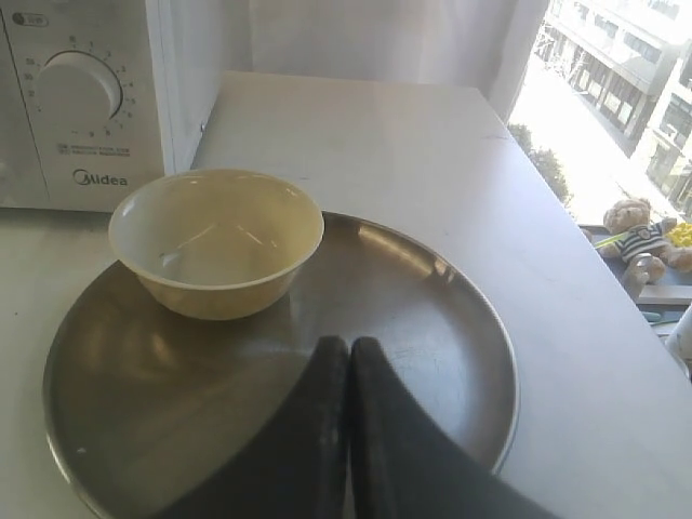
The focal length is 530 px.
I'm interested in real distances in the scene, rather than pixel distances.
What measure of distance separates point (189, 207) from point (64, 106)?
0.314 feet

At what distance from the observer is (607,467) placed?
244 millimetres

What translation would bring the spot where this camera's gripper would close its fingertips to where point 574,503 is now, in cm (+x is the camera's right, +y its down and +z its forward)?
(9.7, 8.0, 10.7)

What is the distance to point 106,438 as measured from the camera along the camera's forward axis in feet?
0.766

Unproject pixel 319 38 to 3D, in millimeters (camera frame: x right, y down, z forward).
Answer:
(-37, -293, 783)

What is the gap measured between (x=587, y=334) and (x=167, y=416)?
0.800 feet

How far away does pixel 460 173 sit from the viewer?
0.513 m

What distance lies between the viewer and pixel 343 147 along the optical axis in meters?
0.546

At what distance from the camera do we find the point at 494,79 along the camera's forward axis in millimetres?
841

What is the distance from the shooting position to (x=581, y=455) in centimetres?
24.9

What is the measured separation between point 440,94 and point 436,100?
0.026m

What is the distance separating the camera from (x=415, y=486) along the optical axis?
65 mm

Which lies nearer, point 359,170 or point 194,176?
point 194,176

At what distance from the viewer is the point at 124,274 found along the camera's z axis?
0.327 m

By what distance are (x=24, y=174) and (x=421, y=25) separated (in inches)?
23.71

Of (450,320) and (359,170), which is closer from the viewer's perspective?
(450,320)

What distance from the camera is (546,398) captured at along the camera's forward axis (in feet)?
0.912

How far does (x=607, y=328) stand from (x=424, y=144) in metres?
0.293

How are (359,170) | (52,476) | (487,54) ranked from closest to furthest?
1. (52,476)
2. (359,170)
3. (487,54)

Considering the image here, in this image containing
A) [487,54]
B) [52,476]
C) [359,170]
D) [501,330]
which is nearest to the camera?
[52,476]

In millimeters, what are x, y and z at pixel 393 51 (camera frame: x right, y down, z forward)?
(72, -281, 804)

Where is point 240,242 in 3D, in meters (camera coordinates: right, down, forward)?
(-0.071, 0.003, 0.362)

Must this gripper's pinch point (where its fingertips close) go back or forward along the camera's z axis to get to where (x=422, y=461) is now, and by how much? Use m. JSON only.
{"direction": "back", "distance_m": 0.048}

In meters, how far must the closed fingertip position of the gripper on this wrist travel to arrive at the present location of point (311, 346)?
0.179

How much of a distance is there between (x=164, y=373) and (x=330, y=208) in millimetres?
208

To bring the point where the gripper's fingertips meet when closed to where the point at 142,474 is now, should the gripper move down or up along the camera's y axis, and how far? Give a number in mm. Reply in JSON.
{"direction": "down", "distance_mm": 65}
